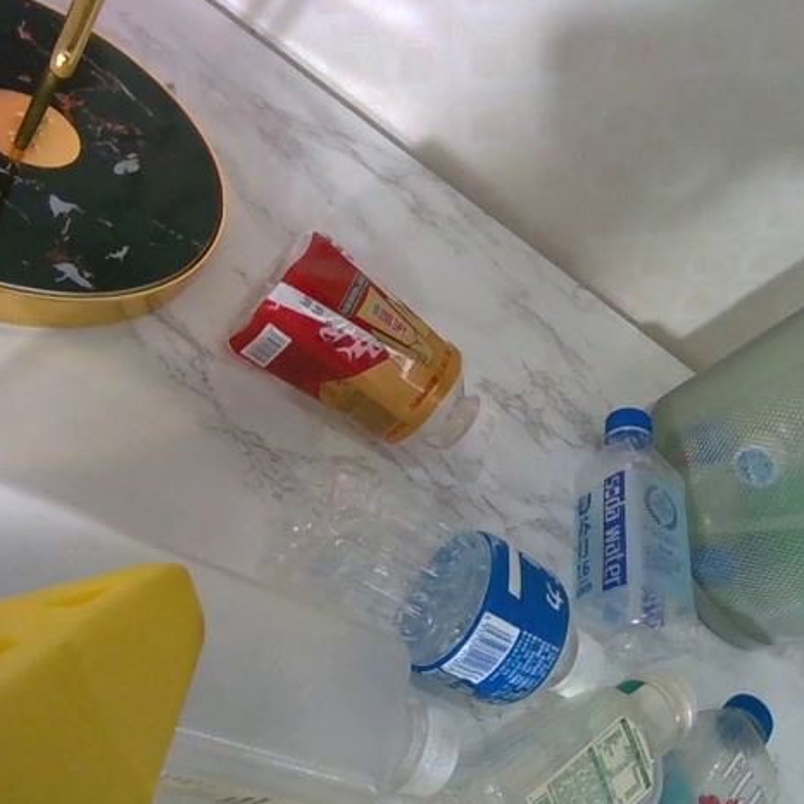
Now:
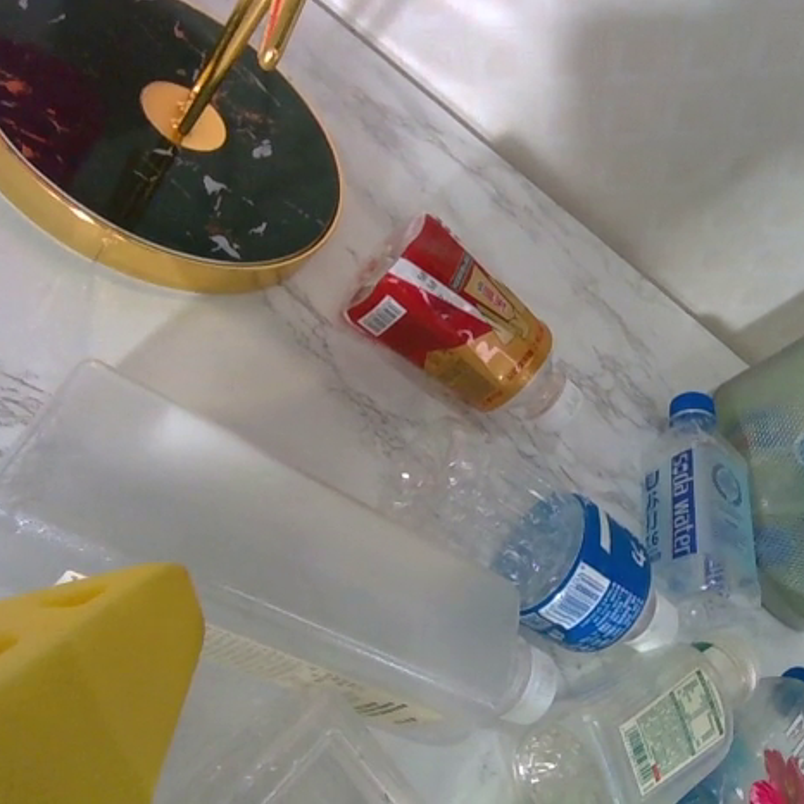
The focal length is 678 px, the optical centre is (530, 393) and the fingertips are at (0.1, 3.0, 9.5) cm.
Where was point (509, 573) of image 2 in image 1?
[405, 628]
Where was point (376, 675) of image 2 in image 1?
[231, 771]
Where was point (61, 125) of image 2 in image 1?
out of view
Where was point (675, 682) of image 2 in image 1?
[595, 735]
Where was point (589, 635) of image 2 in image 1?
[500, 689]
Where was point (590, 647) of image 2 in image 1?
[504, 700]
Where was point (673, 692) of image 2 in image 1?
[592, 748]
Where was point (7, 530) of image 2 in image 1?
out of view
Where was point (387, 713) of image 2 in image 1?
out of view
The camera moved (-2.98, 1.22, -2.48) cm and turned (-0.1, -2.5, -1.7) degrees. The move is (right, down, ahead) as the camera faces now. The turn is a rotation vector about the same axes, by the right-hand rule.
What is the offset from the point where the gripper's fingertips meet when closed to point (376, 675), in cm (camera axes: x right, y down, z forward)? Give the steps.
In image 1: (231, 771)
Lens distortion: small
Without the rotation = (231, 771) rotated by (0.1, 2.5, 1.7) degrees = (255, 754)
Shift in x = 255 − 376 = -121 px
Pixels from centre = 255 − 530 = -275 px
Depth = (focal length × move right − pixels from centre × move ahead) ÷ shift = (678 × (-2.98) − (-275) × (-2.48)) ÷ (-121) = (-2020.44 − 682) ÷ (-121) = -2702.44 ÷ (-121) = 22.3 cm
Right of the camera = (x − centre x) × depth ÷ focal length = (376 − 530) × 22.3 ÷ 678 = -5.1 cm
Down from the camera = (y − centre y) × depth ÷ focal length = (675 − 393) × 22.3 ÷ 678 = 9.3 cm
Offset = (right, down, depth) − fingertips = (-5.1, 9.3, 22.3) − (0.1, 3.0, 9.5) = (-5.2, 6.3, 12.8) cm
Is that point where the fingertips would close? no
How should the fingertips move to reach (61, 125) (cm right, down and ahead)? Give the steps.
In image 1: out of view, so can't triangulate
Estimated depth ≈ 24.9 cm
Right of the camera ≈ -17.5 cm
Down from the camera ≈ -10.0 cm
Offset = (right, down, depth) − fingertips = (-17.5, -10.0, 24.9) − (0.1, 3.0, 9.5) = (-17.6, -13.0, 15.4) cm
Is that point where the fingertips would close? no
